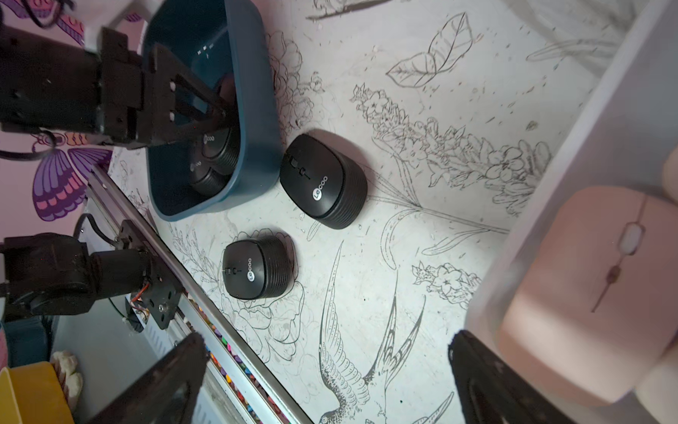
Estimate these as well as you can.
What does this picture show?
It shows black robot arms at a flower-patterned table where computer mice lie loose and in two bins.
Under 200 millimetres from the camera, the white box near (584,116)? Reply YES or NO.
YES
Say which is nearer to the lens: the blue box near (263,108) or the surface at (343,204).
the surface at (343,204)
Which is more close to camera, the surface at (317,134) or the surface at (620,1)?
the surface at (620,1)
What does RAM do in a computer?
It temporarily holds the data and programs the computer is currently using.
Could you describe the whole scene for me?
A white surface decorated with line drawings of flowers and a bird holds a dark blue bin and a pale, translucent bin. Two black computer mice lie on the surface, more dark items sit in the blue bin, and a pink mouse rests in the pale one. Black robotic arms reach in from the left, with pink and purple butterfly patterns behind them.
